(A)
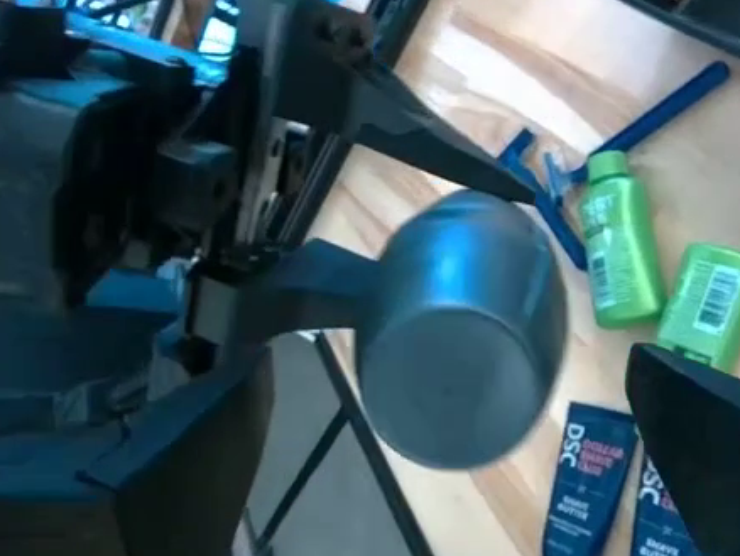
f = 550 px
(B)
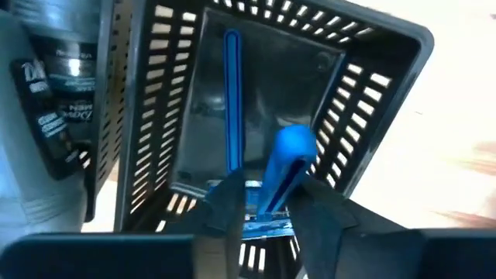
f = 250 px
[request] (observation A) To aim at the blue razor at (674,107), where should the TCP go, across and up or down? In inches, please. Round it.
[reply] Translate 5 inches to the right and 2 inches up.
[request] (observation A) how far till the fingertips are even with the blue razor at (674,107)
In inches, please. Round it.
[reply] 9 inches in the pointing direction.
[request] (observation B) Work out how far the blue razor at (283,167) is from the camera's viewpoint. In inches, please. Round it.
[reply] The blue razor at (283,167) sits about 3 inches away.
